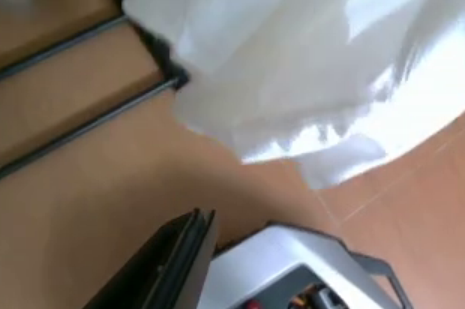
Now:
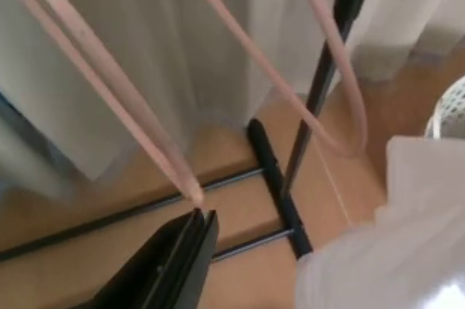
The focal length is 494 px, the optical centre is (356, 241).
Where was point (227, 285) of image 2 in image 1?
[121, 146]
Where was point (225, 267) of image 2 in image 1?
[113, 128]
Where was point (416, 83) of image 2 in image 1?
out of view
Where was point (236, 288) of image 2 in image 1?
[130, 149]
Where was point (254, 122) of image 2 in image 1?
out of view
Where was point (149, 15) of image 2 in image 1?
out of view
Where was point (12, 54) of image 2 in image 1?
out of view
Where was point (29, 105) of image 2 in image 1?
out of view
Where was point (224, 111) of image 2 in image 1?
out of view
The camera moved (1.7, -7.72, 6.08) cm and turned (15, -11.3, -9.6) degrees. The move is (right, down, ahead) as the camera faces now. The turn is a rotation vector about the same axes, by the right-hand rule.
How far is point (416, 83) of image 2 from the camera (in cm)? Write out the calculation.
Same point in image 1: out of view, so can't triangulate
Depth ≈ 136.1 cm
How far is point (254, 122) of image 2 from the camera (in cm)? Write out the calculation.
Same point in image 1: out of view, so can't triangulate
Depth ≈ 118.9 cm
